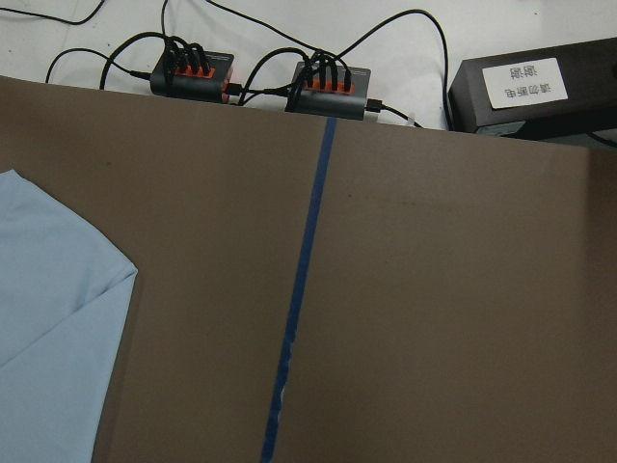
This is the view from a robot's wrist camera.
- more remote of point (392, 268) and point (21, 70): Point (21, 70)
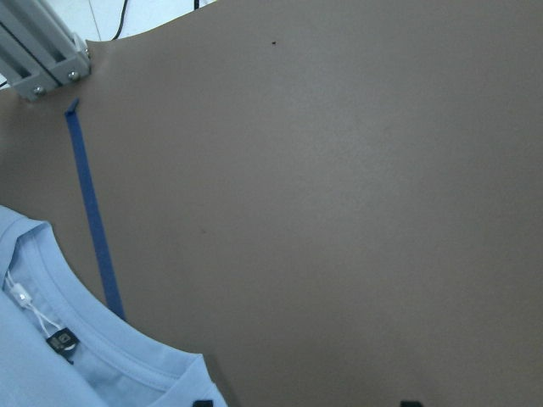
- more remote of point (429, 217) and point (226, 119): Point (226, 119)
